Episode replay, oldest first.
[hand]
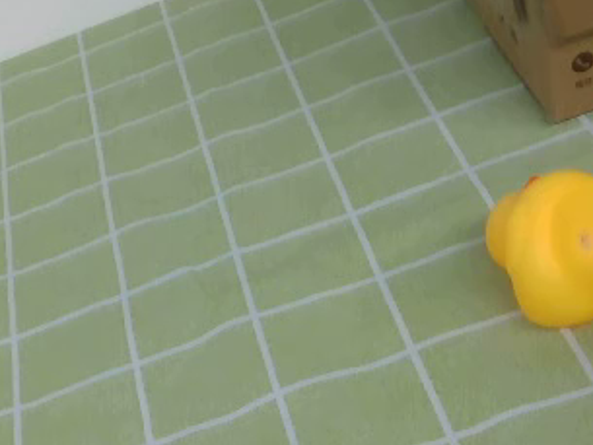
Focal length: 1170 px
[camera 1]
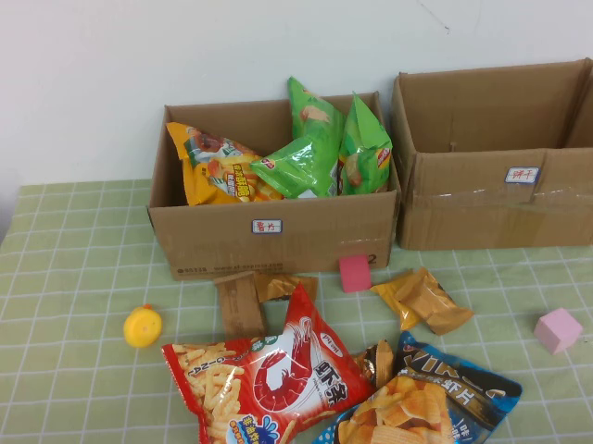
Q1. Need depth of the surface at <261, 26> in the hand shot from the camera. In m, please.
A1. 0.574 m.

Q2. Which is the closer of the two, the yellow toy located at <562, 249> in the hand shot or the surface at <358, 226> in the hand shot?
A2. The yellow toy located at <562, 249> in the hand shot.

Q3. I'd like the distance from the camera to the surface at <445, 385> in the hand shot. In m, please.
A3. 0.377 m.

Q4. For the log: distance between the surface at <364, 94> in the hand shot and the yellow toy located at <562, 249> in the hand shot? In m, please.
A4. 0.160 m.

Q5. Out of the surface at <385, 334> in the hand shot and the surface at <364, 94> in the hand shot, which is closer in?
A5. The surface at <385, 334> in the hand shot.

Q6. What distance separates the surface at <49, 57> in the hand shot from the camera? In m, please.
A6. 0.609 m.

